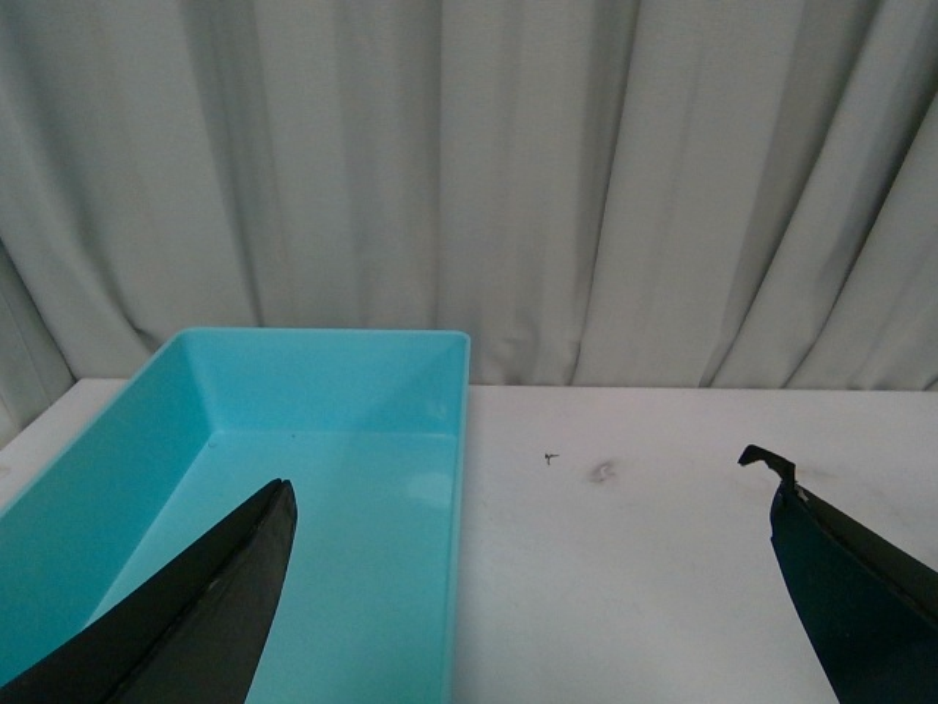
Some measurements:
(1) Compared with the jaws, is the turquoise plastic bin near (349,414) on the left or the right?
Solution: Left
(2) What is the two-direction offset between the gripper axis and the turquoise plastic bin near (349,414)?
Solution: Left 4.4 in, then down 8.9 in
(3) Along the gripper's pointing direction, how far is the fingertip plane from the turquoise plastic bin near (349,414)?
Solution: 13.5 in
